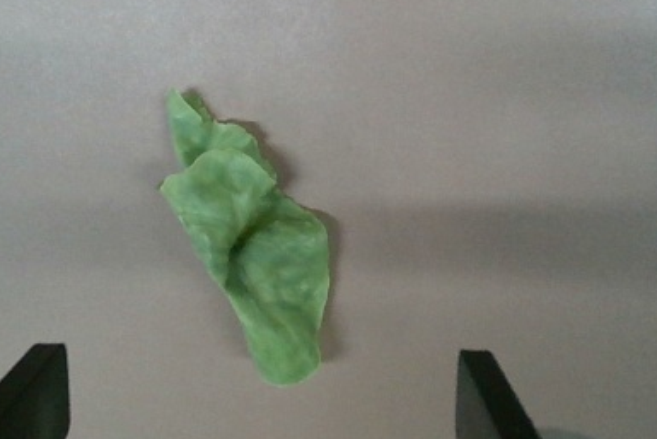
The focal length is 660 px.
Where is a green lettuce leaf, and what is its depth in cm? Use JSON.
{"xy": [263, 248], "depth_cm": 30.8}
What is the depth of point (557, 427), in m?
0.33
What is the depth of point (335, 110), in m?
0.32
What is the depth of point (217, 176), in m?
0.30
